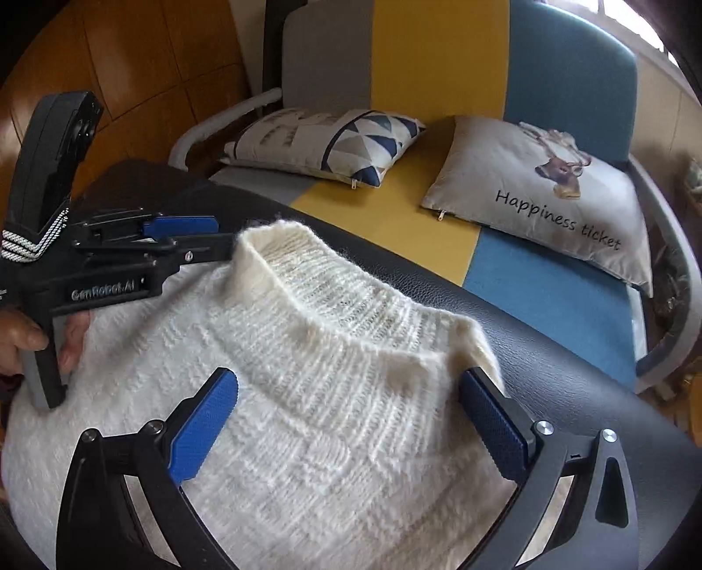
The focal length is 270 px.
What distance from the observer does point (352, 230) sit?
1.527ft

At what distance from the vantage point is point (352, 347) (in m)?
0.119

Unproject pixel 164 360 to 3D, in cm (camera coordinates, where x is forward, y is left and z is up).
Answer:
(12.7, 10.5, -4.0)

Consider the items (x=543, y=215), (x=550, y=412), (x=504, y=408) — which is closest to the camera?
(x=504, y=408)

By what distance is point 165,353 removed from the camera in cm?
13.0

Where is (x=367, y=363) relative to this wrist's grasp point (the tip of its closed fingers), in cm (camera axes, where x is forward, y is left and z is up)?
(-1.4, -0.8, 0.5)

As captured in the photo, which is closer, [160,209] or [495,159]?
[160,209]

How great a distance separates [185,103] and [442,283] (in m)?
1.412

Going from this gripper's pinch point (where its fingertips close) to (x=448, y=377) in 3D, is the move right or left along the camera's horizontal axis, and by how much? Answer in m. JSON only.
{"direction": "right", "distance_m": 0.042}

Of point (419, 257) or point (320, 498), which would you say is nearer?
point (320, 498)

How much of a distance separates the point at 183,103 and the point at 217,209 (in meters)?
1.209

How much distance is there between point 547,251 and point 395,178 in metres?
0.359

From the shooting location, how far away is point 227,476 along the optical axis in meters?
0.090

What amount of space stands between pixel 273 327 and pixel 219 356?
0.034 meters

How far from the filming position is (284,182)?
60.5 centimetres

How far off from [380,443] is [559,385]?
0.319 feet

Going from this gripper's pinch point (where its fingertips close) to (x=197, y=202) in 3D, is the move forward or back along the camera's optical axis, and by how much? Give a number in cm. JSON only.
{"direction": "forward", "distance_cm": 13.1}

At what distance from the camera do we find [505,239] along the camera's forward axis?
41.9 cm

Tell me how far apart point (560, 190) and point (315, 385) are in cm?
51.2

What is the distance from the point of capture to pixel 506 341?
4.98 inches

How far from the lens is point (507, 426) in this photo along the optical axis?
0.066 m

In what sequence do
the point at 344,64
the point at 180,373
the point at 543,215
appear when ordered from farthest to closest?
the point at 344,64, the point at 543,215, the point at 180,373

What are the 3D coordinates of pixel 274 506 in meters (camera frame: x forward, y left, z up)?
(0.082, 0.029, -0.089)

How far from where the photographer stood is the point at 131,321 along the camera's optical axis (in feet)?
0.480

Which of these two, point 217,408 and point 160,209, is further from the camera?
point 160,209

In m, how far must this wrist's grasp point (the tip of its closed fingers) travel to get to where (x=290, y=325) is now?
0.034

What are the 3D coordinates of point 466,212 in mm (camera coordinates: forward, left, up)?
(442, -219, 145)
